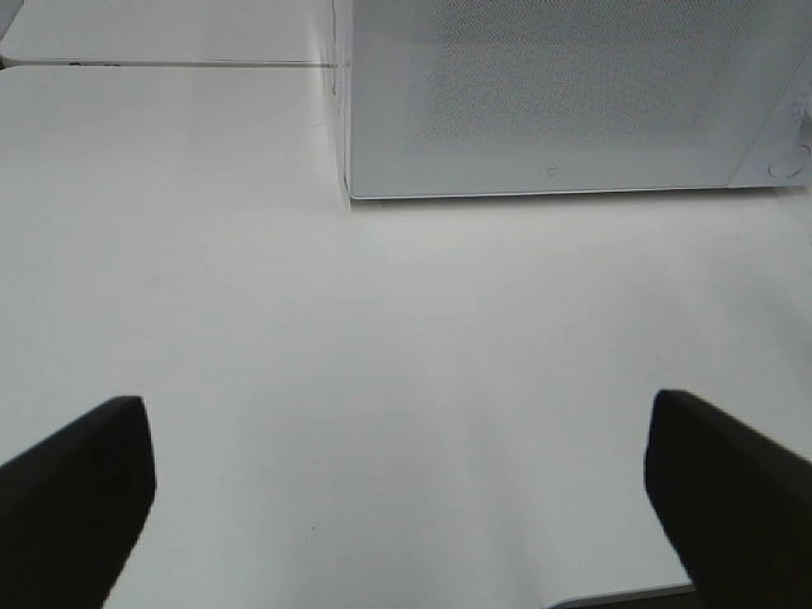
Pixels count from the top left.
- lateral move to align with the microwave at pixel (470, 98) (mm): 55 right
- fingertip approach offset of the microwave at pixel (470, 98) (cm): 38.2
